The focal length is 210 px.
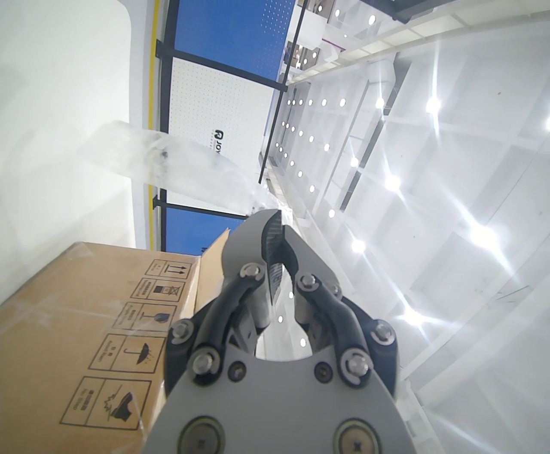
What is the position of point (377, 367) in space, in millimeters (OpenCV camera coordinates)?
(32, 46, 65)

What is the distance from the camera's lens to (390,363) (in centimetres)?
6.5

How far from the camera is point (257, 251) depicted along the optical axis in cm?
9.7

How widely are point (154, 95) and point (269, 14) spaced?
47.72 inches

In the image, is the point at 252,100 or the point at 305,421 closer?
the point at 305,421

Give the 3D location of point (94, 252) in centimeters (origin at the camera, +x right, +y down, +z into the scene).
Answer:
(-23.4, 3.2, 24.8)

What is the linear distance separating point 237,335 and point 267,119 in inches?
90.26

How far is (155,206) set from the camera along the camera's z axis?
232.8 centimetres

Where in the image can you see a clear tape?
[171, 158]

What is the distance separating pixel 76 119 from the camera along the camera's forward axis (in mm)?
213

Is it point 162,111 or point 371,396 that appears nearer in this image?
point 371,396

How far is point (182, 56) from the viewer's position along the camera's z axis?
169.4cm

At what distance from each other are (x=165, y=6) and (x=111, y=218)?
2267 mm

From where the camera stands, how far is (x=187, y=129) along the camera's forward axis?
1.987 m

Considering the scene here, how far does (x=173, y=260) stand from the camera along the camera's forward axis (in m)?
0.268

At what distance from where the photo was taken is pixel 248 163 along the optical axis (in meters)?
2.250

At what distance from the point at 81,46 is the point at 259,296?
318 mm

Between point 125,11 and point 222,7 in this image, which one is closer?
point 125,11
